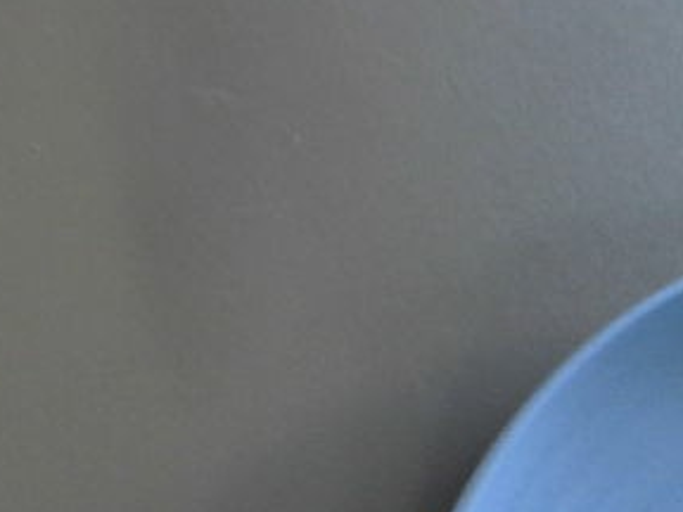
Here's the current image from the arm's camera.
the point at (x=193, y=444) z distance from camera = 23.6cm.
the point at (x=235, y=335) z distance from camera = 24.0cm.
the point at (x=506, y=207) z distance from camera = 26.1cm.
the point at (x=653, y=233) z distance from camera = 27.1cm.
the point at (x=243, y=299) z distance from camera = 24.1cm.
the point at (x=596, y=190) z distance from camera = 26.8cm.
